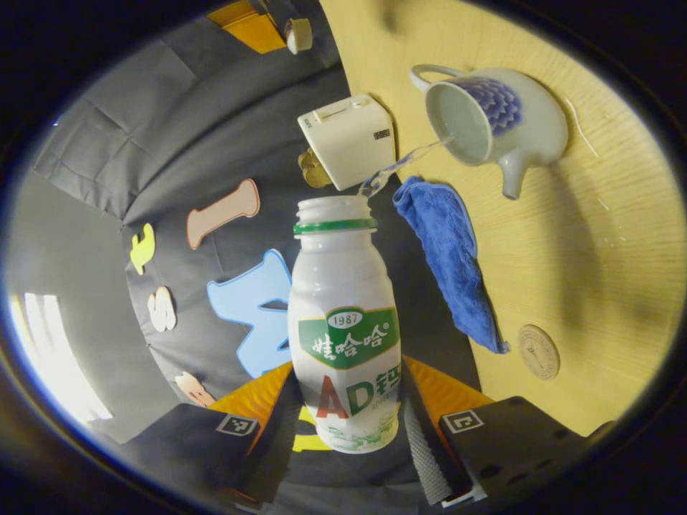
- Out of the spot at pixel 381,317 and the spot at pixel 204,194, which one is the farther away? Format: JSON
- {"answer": "spot at pixel 204,194"}
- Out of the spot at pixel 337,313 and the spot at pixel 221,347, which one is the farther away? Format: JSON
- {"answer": "spot at pixel 221,347"}
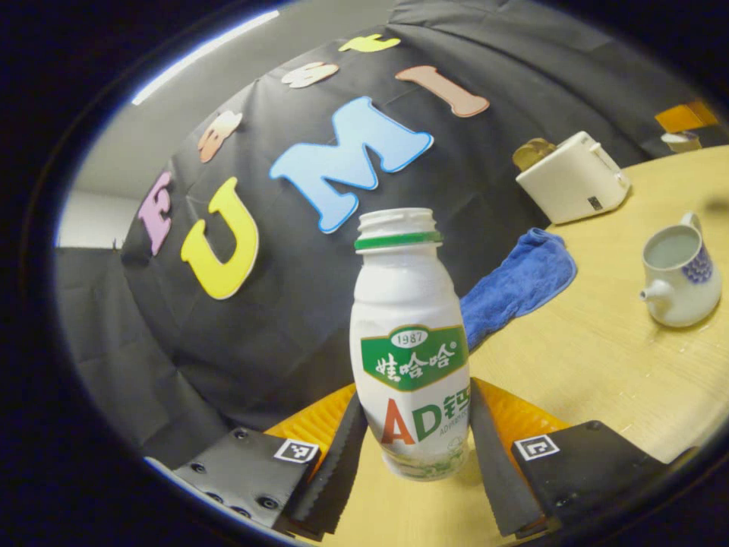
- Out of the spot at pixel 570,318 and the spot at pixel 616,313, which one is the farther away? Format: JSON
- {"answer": "spot at pixel 570,318"}
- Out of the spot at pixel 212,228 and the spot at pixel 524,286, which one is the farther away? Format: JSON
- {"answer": "spot at pixel 212,228"}
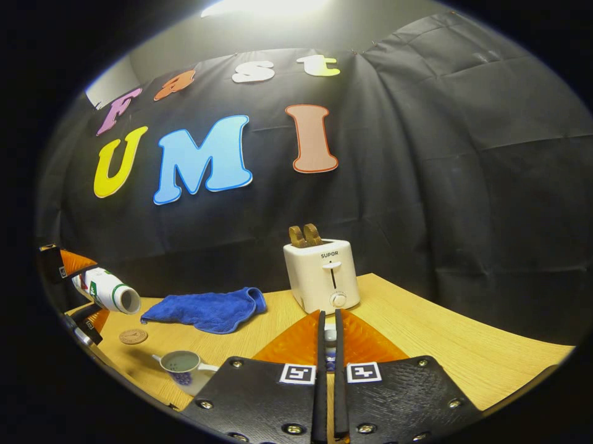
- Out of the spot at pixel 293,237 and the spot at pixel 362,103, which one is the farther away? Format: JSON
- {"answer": "spot at pixel 362,103"}
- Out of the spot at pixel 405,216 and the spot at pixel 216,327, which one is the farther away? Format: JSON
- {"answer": "spot at pixel 405,216"}
